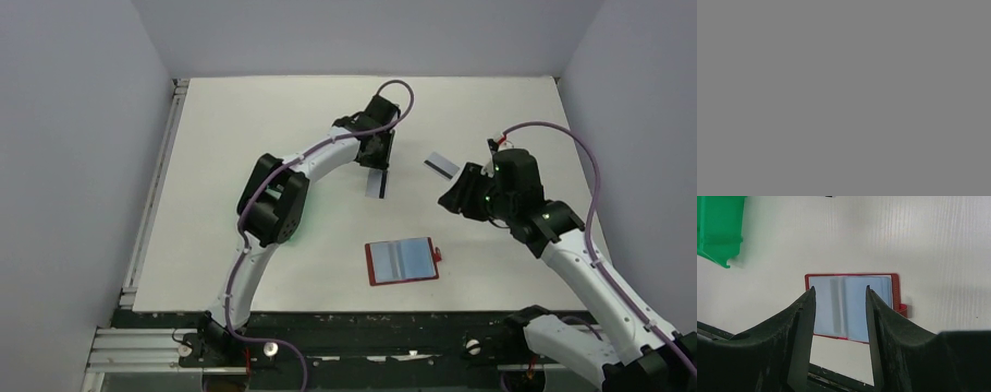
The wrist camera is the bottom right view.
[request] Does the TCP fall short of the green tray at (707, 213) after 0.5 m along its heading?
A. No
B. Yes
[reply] A
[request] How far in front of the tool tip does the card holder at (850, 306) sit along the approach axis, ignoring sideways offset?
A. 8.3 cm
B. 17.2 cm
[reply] A
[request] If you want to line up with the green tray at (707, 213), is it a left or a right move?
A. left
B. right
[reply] A
